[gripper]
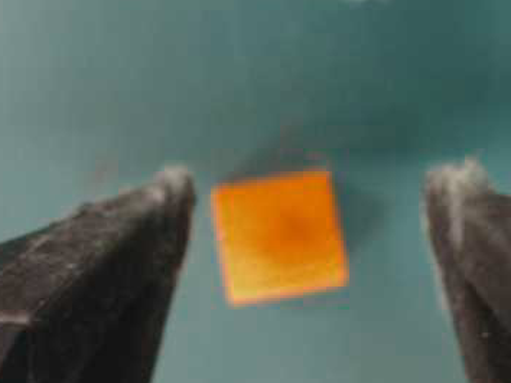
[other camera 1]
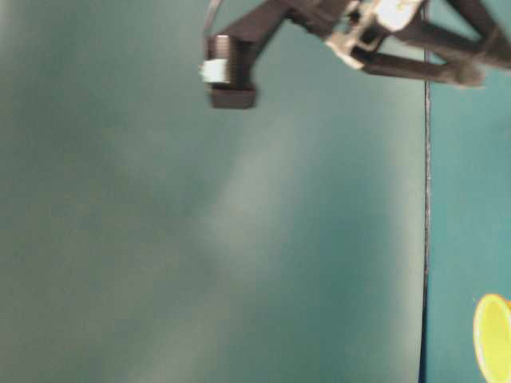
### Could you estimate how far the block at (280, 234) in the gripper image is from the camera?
8.1 inches

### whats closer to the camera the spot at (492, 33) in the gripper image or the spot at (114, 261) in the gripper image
the spot at (114, 261) in the gripper image

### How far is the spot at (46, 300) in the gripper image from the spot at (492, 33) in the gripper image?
6.4 inches

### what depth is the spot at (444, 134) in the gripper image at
9.0 inches

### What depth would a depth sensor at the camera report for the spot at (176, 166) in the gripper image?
9.0 inches

